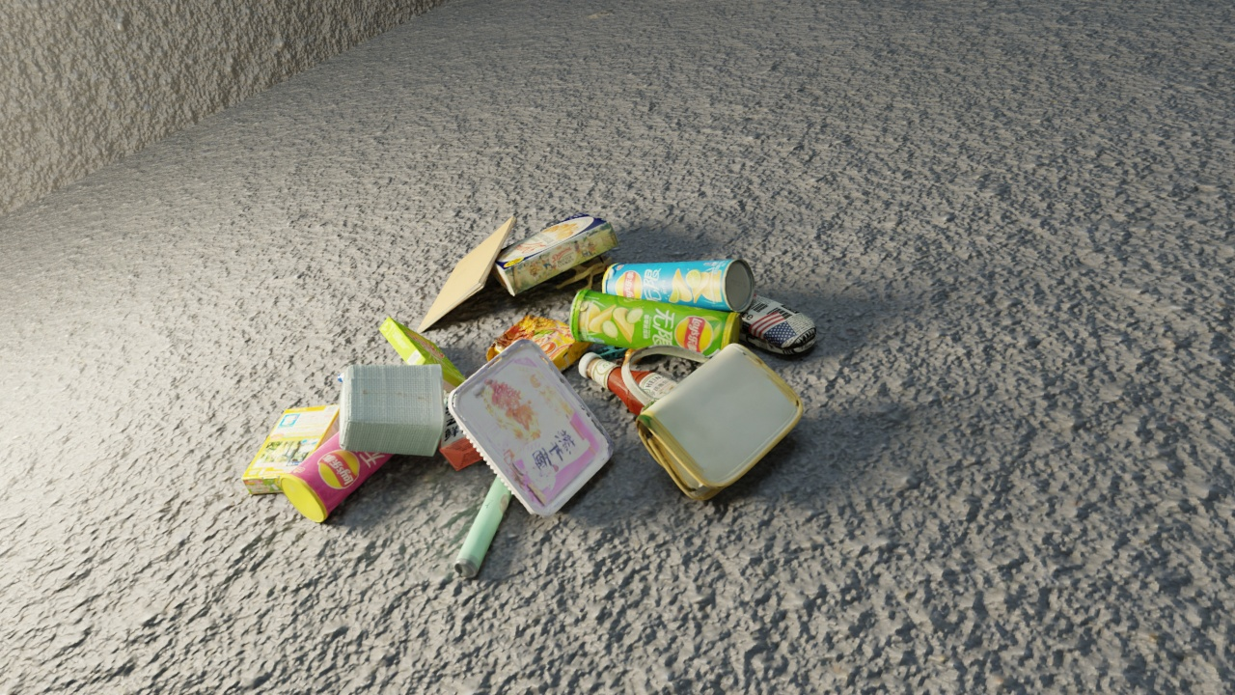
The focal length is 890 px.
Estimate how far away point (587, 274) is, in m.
1.361
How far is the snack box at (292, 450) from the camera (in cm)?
115.6
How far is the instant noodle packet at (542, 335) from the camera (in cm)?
122.5
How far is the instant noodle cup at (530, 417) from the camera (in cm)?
99.6
